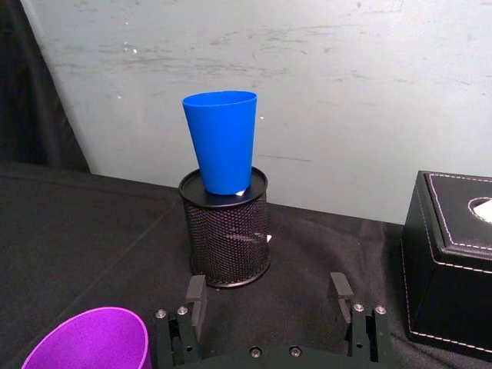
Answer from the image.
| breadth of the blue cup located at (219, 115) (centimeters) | 4.9 |
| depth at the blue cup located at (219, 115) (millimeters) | 228 |
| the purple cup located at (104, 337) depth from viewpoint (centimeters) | 18.8 |
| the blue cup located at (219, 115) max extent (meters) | 0.095 |
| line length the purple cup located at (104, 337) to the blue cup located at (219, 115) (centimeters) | 16.8 |
